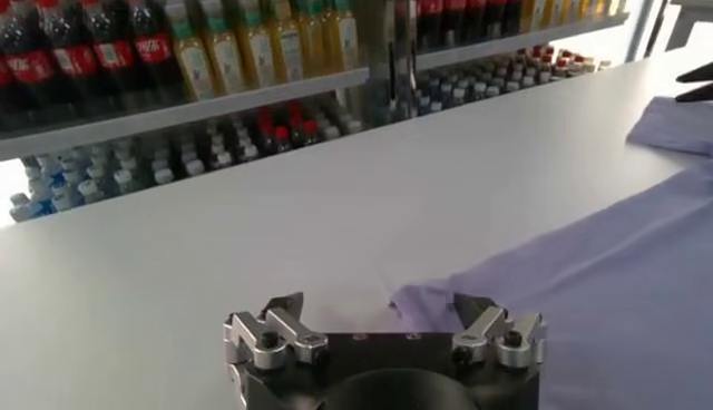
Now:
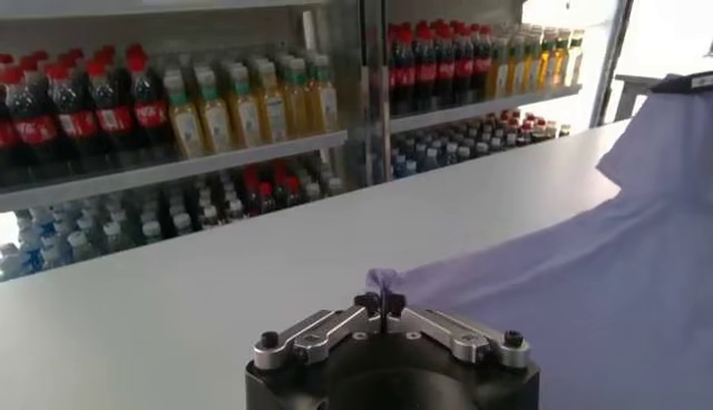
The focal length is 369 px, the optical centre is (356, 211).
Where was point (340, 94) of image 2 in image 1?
[359, 25]
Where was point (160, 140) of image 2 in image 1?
[166, 80]
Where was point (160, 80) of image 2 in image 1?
[162, 9]
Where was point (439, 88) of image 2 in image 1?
[470, 18]
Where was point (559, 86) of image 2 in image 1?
[602, 15]
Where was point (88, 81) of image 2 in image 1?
[82, 11]
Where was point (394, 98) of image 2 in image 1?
[421, 30]
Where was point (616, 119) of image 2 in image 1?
[668, 48]
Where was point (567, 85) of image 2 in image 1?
[611, 14]
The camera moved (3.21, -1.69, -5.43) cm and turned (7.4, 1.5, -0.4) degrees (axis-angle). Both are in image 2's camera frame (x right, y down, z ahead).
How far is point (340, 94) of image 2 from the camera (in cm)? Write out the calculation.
Match in image 1: (359, 25)
Lens distortion: small
With the camera's turn undone = (359, 25) rotated by (-7.4, -1.5, 0.4) degrees = (350, 81)
Shift in y = 81 − 94 = -13 px
Pixels from centre = 81 − 211 = -130 px
Depth = (focal length × move down − pixels from centre × move ahead) ÷ shift = (369 × (-1.69) − (-130) × (-5.43)) ÷ (-13) = (-623.61 − 705.9) ÷ (-13) = -1329.51 ÷ (-13) = 102.3 cm
